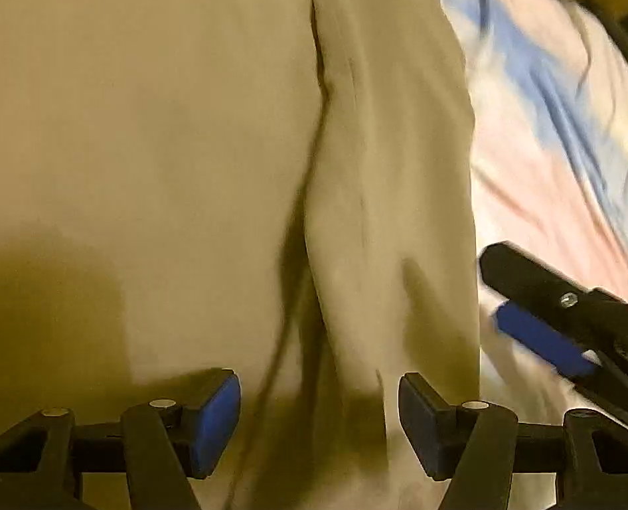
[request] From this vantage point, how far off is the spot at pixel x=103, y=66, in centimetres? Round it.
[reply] 19 centimetres
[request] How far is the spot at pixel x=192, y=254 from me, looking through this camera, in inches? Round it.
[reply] 8 inches
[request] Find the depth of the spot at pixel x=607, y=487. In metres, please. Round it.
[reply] 0.06 metres
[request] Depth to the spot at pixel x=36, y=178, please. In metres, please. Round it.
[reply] 0.17 metres
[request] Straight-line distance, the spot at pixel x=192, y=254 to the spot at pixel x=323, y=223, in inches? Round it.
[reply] 2 inches
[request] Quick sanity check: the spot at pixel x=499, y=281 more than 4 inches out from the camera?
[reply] yes
